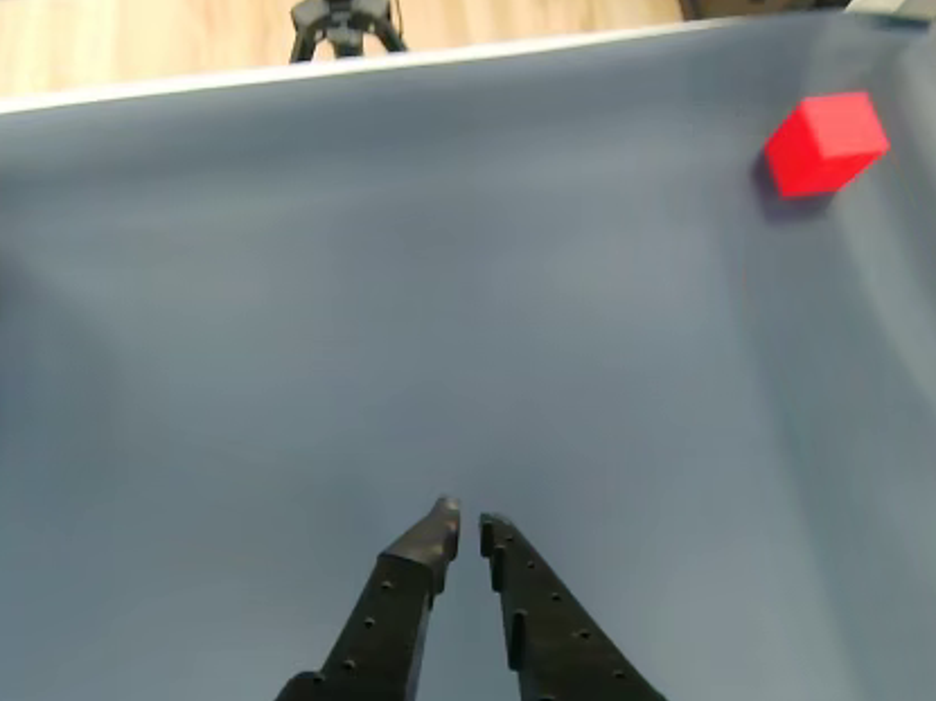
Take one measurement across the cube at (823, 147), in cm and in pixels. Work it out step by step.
Actual size ≈ 4.5 cm
Opposite edges: (793, 111), (851, 180)
Size in the image = √((851 - 793)² + (180 - 111)²) = 90 px
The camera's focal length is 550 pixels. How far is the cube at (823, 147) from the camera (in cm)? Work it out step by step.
Distance from the camera = focal length · actual size / size in the image = 550 · 4.5 / 90 = 27.5 cm
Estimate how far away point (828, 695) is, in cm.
22.8
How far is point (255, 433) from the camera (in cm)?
24.7
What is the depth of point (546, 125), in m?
0.280
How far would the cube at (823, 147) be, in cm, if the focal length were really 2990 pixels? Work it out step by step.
Distance from the camera = focal length · actual size / size in the image = 2990 · 4.5 / 90 = 149.5 cm
